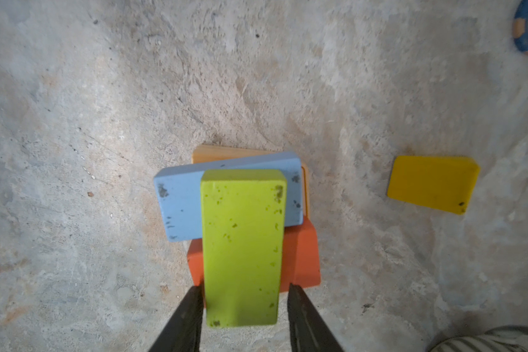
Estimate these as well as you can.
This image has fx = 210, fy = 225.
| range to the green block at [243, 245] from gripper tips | 3.2 centimetres |
